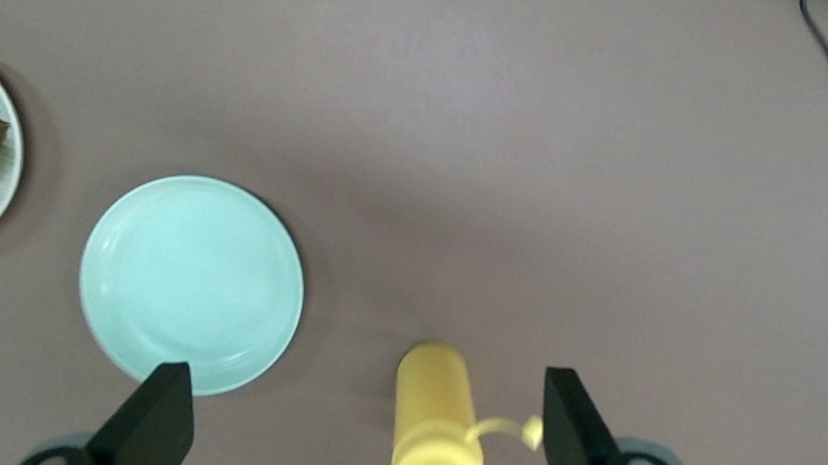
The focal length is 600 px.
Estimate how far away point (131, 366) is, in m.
0.538
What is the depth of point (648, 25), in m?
0.525
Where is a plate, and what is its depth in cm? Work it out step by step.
Location: (189, 276)
Edges: (81, 285), (301, 285)
Size in the image = 301 - 81 = 220 px
Real size ≈ 19.6 cm
Distance from the camera = focal length × real size / size in the image = 600 × 19.6 / 220 = 53.5 cm
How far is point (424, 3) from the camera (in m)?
0.528
